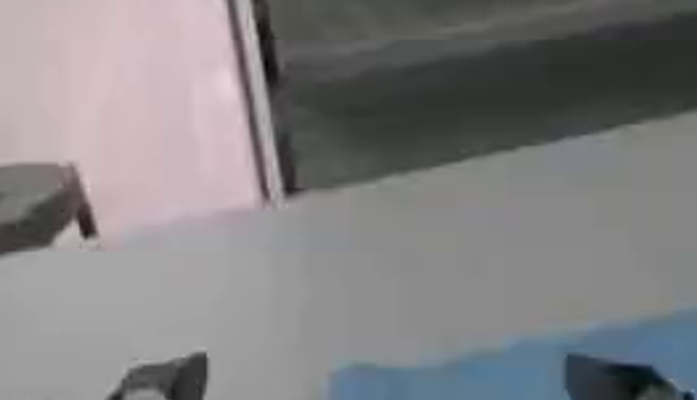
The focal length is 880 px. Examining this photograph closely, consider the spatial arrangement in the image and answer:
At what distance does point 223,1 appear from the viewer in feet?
5.277

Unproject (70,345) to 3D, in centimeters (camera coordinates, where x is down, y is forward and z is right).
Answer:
(7.5, 45.4, -14.4)

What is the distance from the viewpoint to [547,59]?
154.2 cm

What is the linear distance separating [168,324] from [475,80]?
114.8 cm

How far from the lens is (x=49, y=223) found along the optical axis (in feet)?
4.695

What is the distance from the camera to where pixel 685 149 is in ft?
1.870

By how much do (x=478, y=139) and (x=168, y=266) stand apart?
43.92 inches

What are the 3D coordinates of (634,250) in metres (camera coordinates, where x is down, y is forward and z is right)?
(0.026, 0.468, 0.152)

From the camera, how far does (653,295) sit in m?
0.428

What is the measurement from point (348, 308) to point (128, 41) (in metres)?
1.289

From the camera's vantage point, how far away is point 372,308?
1.479ft

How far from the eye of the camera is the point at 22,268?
0.542 meters

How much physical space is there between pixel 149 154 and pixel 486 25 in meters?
0.829

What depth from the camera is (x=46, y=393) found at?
16.60 inches

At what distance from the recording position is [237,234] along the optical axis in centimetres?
54.5

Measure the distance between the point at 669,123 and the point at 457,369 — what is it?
308 mm

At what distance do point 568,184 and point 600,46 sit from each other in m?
1.081

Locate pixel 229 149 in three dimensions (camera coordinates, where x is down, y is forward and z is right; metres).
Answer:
(-0.102, 1.742, -0.238)
